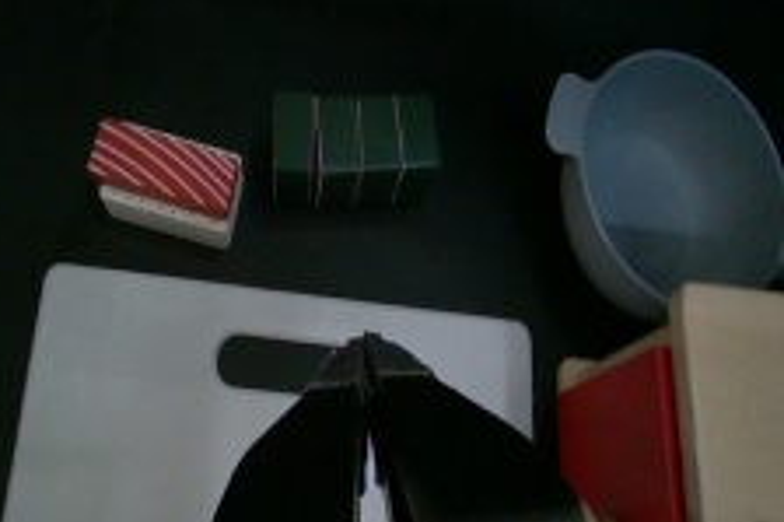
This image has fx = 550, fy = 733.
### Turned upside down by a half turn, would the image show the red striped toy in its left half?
no

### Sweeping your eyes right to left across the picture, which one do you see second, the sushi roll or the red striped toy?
the red striped toy

